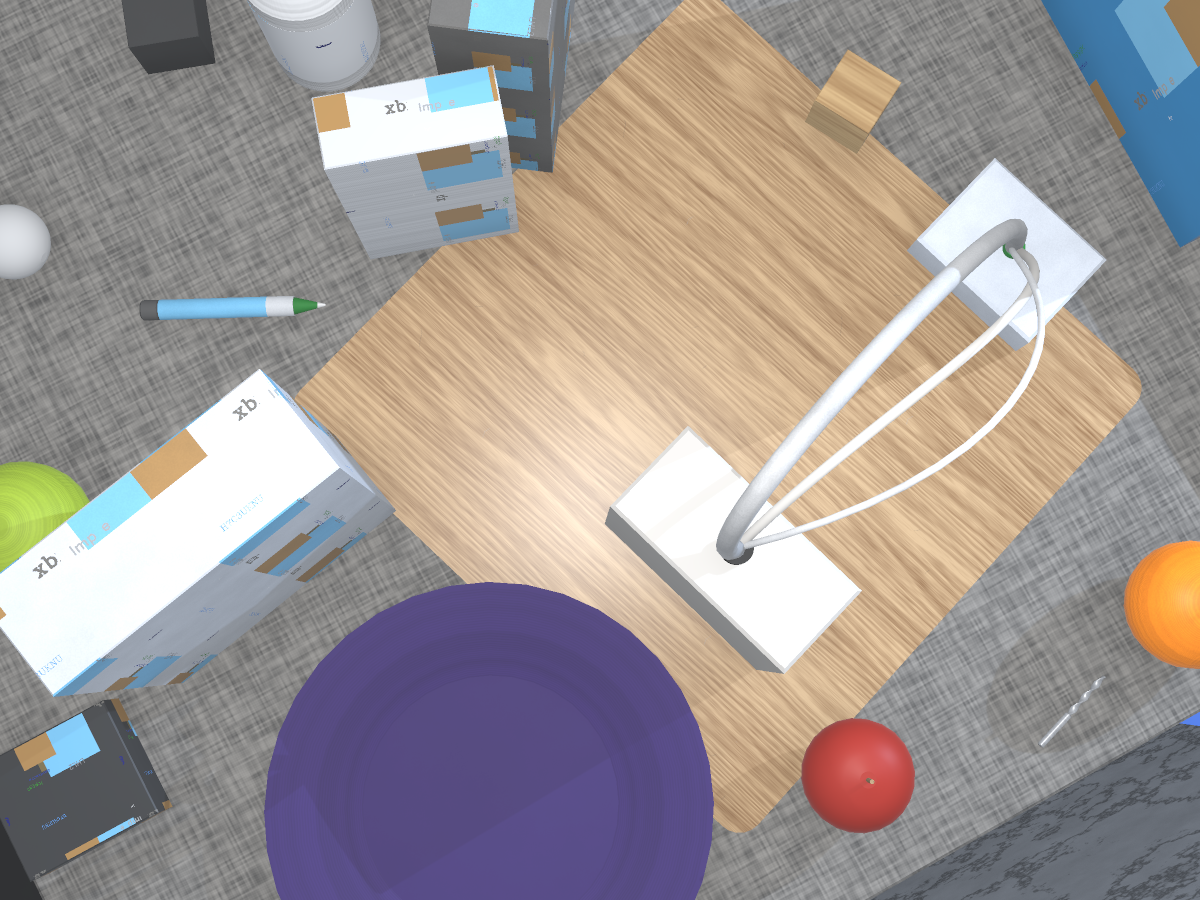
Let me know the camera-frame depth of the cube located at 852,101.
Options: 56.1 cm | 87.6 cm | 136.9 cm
87.6 cm
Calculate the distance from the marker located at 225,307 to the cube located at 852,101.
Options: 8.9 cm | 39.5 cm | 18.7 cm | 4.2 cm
39.5 cm
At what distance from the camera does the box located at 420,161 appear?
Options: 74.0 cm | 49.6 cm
74.0 cm
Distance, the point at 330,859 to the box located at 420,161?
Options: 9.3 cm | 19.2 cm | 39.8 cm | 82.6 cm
39.8 cm
